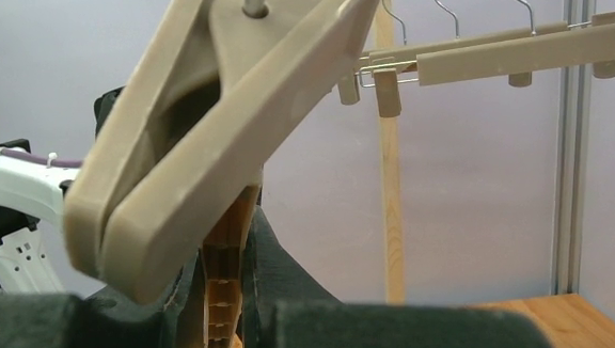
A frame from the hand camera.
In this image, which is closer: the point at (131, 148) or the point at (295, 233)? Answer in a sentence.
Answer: Between the point at (295, 233) and the point at (131, 148), the nearer to the camera turns out to be the point at (131, 148).
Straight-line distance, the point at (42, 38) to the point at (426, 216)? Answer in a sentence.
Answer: distance from the point at (42, 38) to the point at (426, 216) is roughly 0.732 m
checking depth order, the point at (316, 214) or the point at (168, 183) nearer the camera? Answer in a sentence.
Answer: Looking at the point at (316, 214) and the point at (168, 183), the camera sits closer to the point at (168, 183).
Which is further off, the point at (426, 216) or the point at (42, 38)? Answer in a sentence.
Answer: As for the point at (426, 216) and the point at (42, 38), the farther away is the point at (426, 216).
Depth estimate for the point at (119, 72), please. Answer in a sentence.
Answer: From the viewpoint of this photo, the point at (119, 72) is 0.729 m away.
